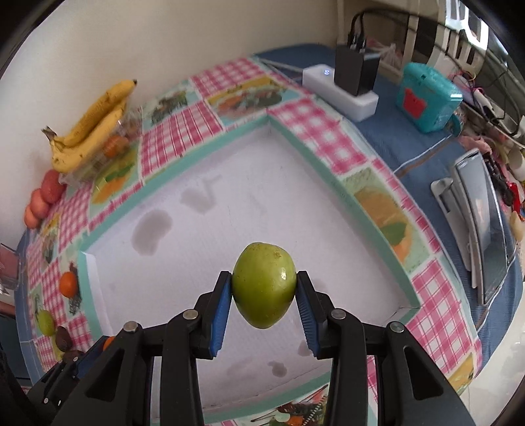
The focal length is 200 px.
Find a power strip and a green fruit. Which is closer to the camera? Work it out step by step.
Power strip: at (318, 77), depth: about 22.1 cm
Green fruit: at (263, 278), depth: about 9.6 cm
Depths: 9.6 < 22.1
Answer: green fruit
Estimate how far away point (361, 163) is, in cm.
19.2
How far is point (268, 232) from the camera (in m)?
0.178
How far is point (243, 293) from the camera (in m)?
0.100
